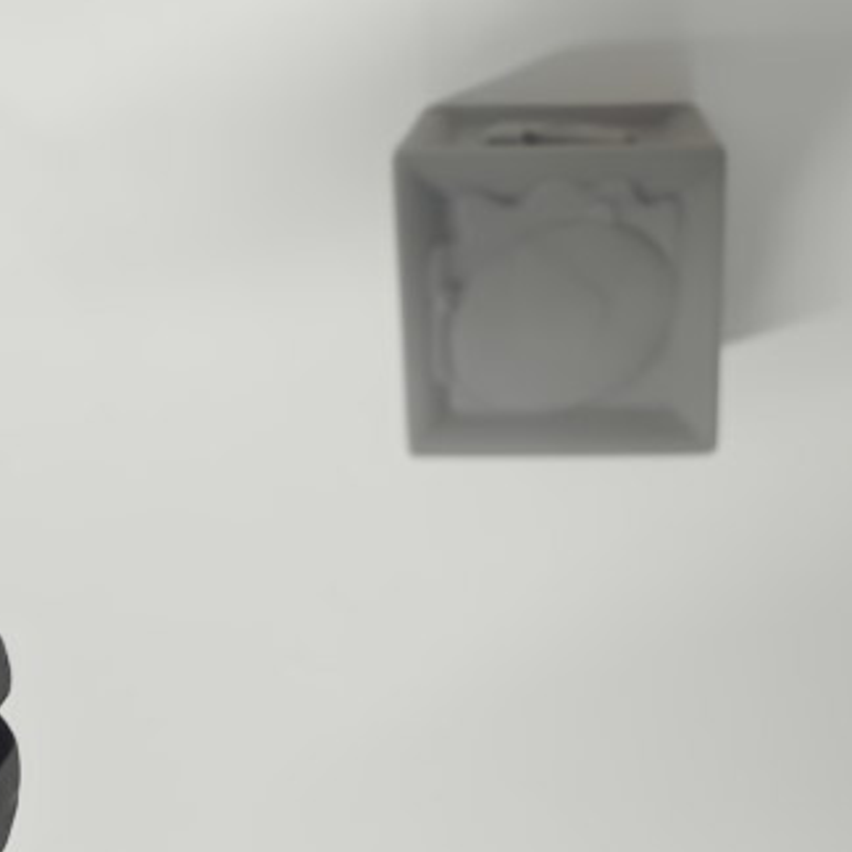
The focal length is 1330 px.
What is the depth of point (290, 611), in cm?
29.9
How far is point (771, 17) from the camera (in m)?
0.259
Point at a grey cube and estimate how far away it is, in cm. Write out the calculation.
Location: (556, 211)
Opposite edges: (401, 265), (721, 265)
Size in the image = 721 - 401 = 320 px
Real size: about 5.3 cm
Distance from the camera = focal length * real size / size in the image = 1330 * 5.3 / 320 = 22.0 cm
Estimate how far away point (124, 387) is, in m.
0.284
